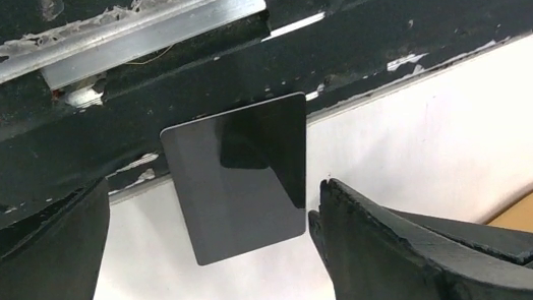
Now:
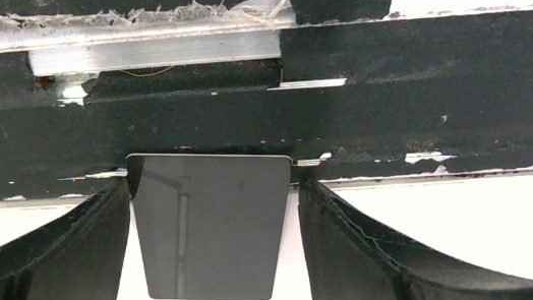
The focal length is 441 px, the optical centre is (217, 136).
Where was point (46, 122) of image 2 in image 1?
[71, 131]
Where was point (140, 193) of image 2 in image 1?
[176, 166]
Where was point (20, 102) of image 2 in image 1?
[43, 119]
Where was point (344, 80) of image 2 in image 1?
[323, 14]
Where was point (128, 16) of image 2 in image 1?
[132, 7]
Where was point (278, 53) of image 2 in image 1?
[263, 6]
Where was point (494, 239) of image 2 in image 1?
[472, 117]
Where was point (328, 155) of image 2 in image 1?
[323, 85]
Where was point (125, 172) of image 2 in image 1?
[153, 155]
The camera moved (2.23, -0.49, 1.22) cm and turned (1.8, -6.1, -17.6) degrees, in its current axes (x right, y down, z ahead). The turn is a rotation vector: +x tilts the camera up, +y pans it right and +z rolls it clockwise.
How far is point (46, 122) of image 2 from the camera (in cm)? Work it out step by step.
In image 1: (71, 131)
Lens distortion: small
Corrected for the turn = (71, 131) rotated by (-1.8, 6.1, 17.6) degrees = (127, 109)
Parallax in x = 127 − 46 = 81 px
Pixels from centre = 127 − 217 = -90 px
Depth = (focal length × move right − pixels from centre × move ahead) ÷ parallax = (441 × 2.23 − (-90) × 1.22) ÷ 81 = (983.43 − (-109.8)) ÷ 81 = 1093.23 ÷ 81 = 13.5 cm
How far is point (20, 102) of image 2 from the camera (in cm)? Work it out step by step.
In image 1: (43, 119)
Lens distortion: small
Corrected for the turn = (43, 119) rotated by (-1.8, 6.1, 17.6) degrees = (105, 90)
Parallax in x = 105 − 20 = 85 px
Pixels from centre = 105 − 217 = -112 px
Depth = (focal length × move right − pixels from centre × move ahead) ÷ parallax = (441 × 2.23 − (-112) × 1.22) ÷ 85 = (983.43 − (-136.64)) ÷ 85 = 1120.07 ÷ 85 = 13.2 cm
